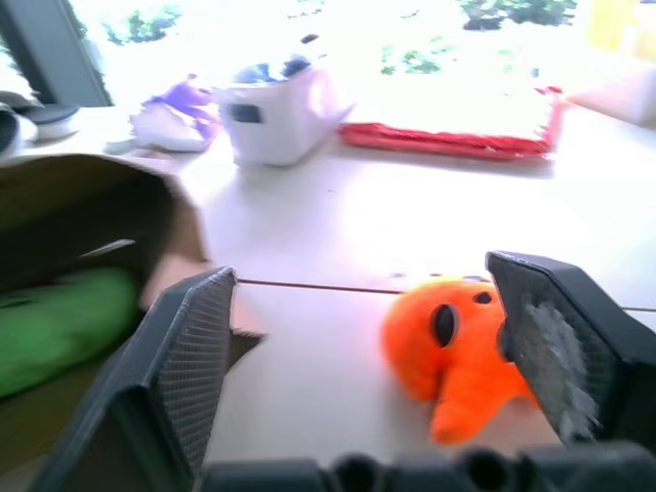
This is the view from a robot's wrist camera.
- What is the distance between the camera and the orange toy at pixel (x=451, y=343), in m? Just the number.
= 0.187
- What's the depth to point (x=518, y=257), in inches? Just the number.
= 3.4
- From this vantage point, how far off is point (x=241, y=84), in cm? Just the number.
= 40.7
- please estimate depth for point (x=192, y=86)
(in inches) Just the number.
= 20.9
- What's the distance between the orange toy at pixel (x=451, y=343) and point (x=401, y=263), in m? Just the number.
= 0.111
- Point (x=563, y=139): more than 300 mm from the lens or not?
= yep
